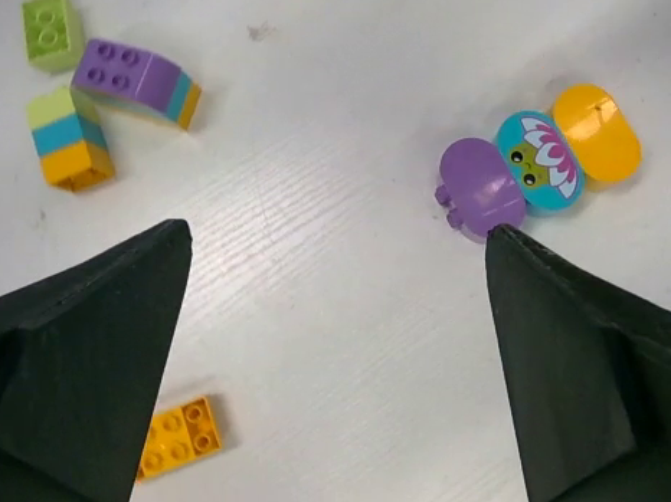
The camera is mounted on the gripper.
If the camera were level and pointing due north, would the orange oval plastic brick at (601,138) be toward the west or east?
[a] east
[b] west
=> a
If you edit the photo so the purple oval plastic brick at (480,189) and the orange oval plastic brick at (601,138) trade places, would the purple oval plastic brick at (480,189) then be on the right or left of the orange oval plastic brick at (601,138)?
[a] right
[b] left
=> a
